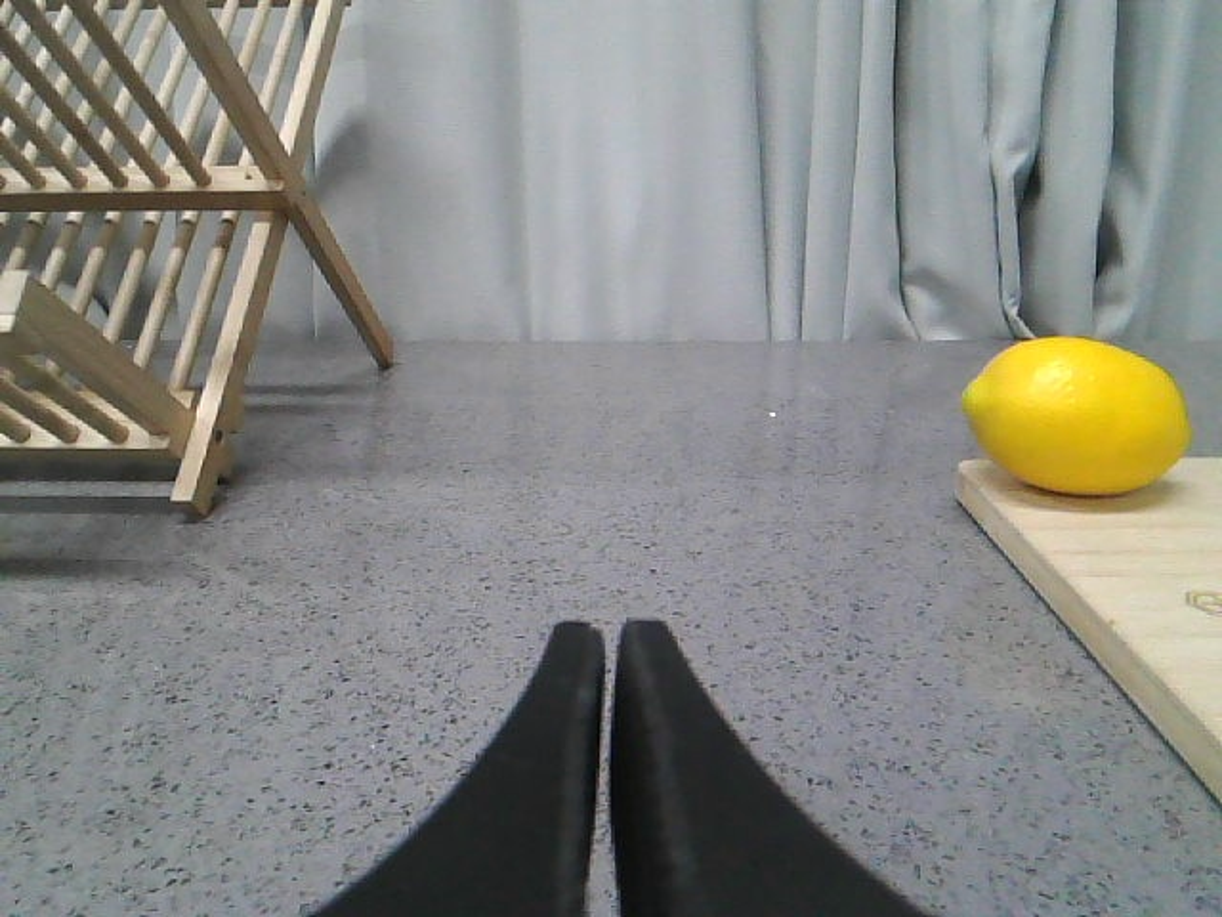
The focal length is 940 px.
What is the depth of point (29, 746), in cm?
28.0
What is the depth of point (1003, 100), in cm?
67.9
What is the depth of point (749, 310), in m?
0.76
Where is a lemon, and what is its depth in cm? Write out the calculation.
Location: (1079, 413)
Opposite edges: (1077, 337), (1077, 495)
Size in pixels = 495 - 337 = 158 px
Physical size: about 6.4 cm
Distance = focal length * physical size / size in pixels = 940 * 6.4 / 158 = 38.1 cm
